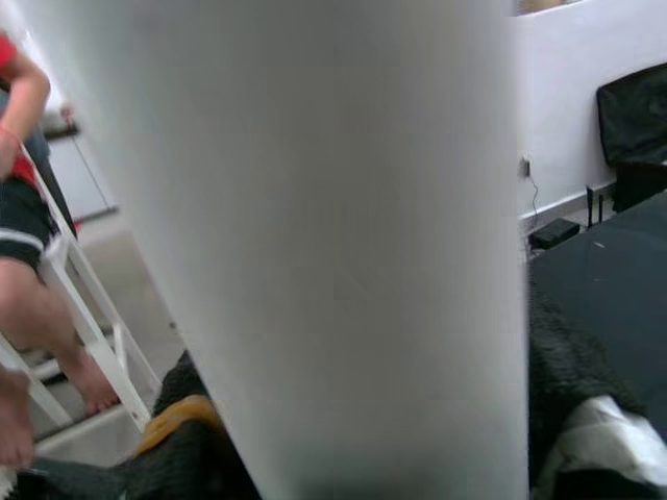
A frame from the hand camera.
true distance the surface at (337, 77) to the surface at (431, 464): 5.4 centimetres
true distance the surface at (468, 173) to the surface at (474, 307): 1.7 centimetres
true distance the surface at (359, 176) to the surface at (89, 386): 119.5 centimetres
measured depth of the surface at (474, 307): 5.2 centimetres
